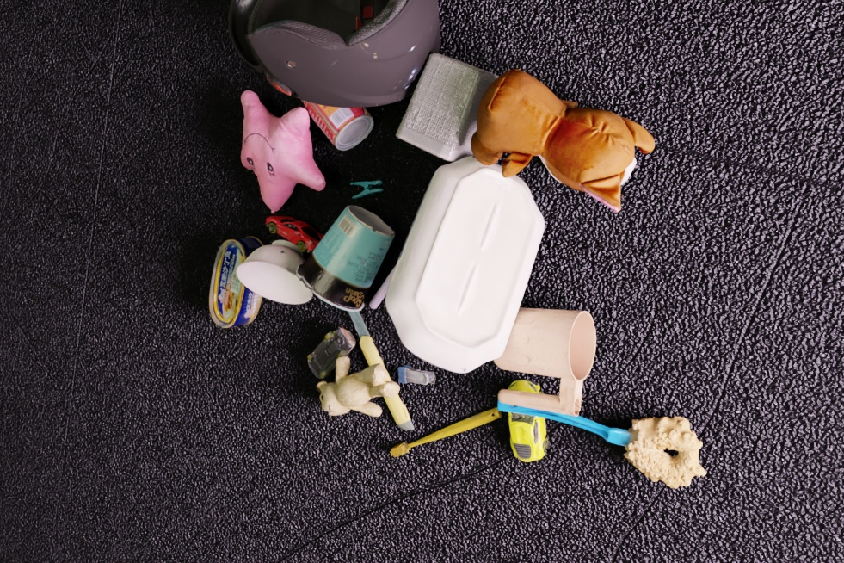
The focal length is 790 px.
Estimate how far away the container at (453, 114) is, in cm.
99.5
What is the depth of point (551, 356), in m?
0.916
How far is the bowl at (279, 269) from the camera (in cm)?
118.3
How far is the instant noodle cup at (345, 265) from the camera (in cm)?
110.2
